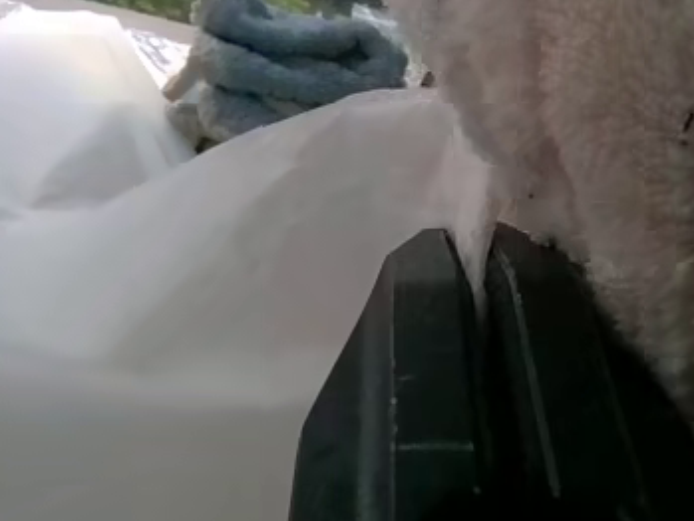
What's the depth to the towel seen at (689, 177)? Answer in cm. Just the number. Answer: 6.8
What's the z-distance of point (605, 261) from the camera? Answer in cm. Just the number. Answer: 7.2
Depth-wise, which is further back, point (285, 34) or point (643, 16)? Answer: point (285, 34)
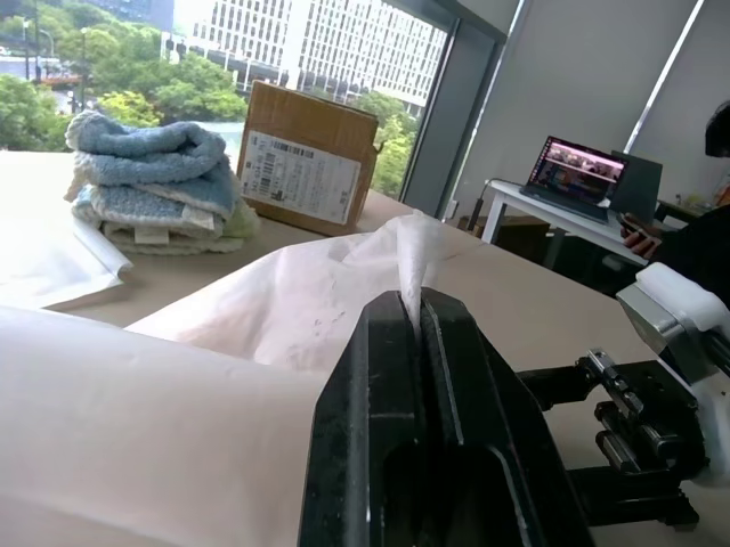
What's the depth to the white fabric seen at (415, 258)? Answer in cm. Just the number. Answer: 9.8
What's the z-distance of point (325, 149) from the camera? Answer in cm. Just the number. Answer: 46.8
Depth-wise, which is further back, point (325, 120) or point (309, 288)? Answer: point (325, 120)
